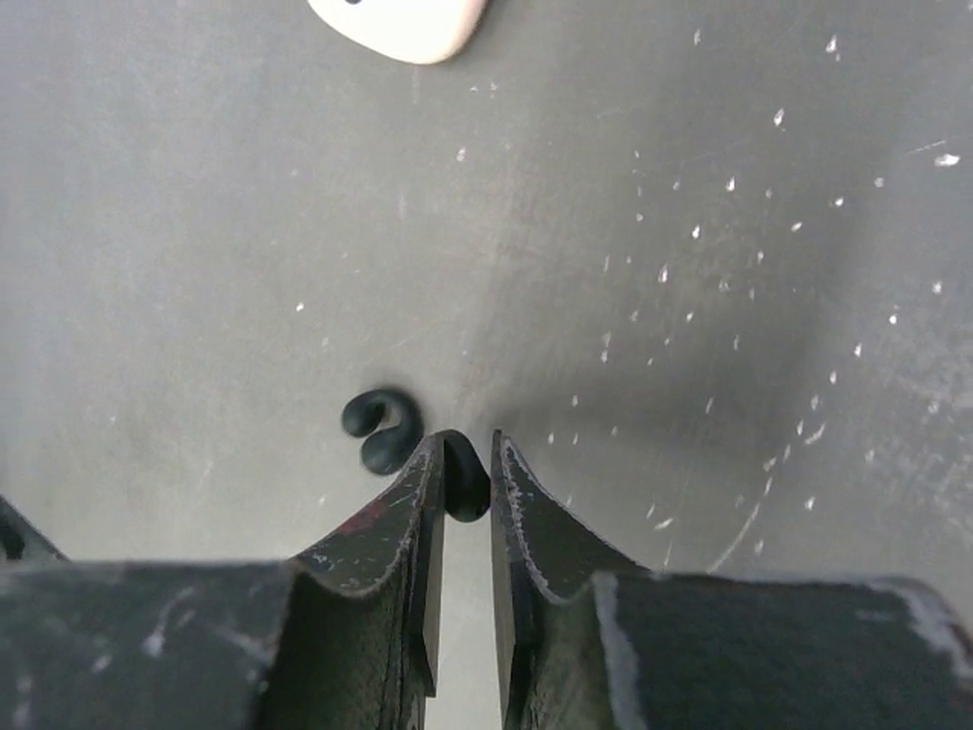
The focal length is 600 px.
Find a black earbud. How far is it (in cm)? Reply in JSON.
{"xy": [465, 484], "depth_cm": 15.4}
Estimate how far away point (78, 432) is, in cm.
29.6
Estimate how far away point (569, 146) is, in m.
0.14
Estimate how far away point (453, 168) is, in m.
0.16
